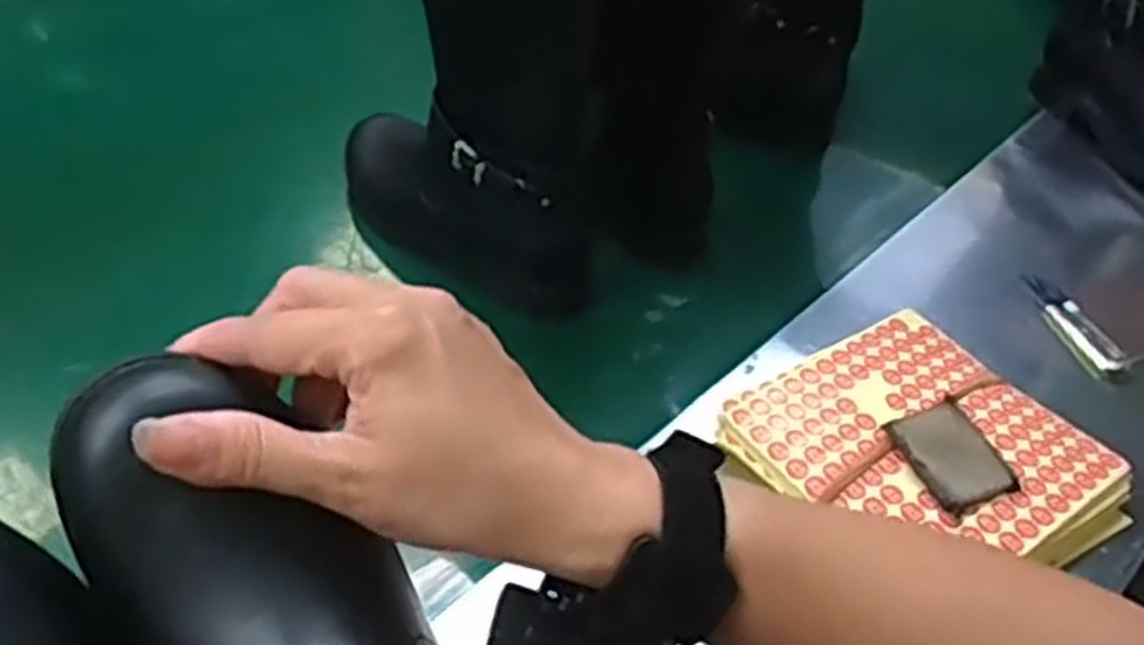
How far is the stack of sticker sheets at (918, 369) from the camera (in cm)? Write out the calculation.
Opposite edges: (718, 413), (1131, 522)
True size ≈ 24.3 cm
Apparent size = √((1131 − 718)² + (522 − 413)²) = 427 px
Focal length ≈ 1040 px
Depth = focal length × true size ÷ apparent size = 1040 × 24.3 ÷ 427 = 59.2 cm
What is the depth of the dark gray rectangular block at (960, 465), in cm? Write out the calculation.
Opposite edges: (917, 411), (986, 502)
True size ≈ 6.3 cm
Apparent size = √((986 − 917)² + (502 − 411)²) = 114 px
Depth = focal length × true size ÷ apparent size = 1040 × 6.3 ÷ 114 = 57.5 cm
